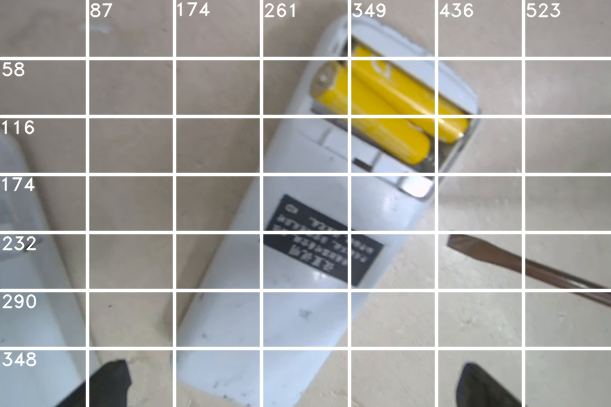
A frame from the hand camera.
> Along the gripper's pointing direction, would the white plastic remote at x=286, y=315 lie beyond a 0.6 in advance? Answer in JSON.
{"value": true}
